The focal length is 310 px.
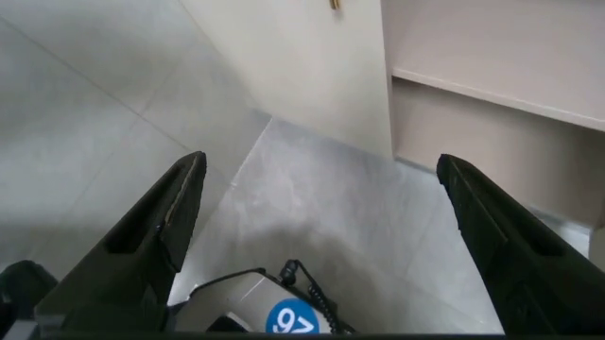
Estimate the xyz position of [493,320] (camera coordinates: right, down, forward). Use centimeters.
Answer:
(41.3, 32.4, 65.2)

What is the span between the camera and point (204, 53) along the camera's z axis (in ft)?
2.174

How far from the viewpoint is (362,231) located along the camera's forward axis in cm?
79.5

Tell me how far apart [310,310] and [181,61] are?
0.547 metres

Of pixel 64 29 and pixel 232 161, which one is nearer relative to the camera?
pixel 64 29

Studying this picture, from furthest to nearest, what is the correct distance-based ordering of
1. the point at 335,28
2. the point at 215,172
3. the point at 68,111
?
the point at 215,172 → the point at 68,111 → the point at 335,28

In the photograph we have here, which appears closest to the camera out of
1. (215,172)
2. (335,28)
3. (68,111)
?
(335,28)

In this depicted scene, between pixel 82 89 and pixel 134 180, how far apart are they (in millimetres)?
222

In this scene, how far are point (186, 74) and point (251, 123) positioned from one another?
0.893 ft

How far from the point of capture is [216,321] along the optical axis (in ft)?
1.931

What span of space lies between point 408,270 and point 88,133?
733mm

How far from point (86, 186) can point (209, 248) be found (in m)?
0.413

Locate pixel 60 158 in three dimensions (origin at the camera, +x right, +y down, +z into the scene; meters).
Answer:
(-0.415, -0.019, 0.527)

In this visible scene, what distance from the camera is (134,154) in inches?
25.09

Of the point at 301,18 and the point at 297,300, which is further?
the point at 297,300

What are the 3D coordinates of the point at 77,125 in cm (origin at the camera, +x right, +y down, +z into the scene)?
(-38.4, -7.6, 52.7)

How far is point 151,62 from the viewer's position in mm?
583

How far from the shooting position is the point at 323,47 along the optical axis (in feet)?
1.381

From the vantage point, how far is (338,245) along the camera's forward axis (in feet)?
2.630

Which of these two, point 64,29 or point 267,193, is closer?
point 64,29

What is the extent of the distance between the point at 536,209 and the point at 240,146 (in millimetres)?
717

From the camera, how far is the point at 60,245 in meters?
0.593

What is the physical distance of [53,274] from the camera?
60.7cm
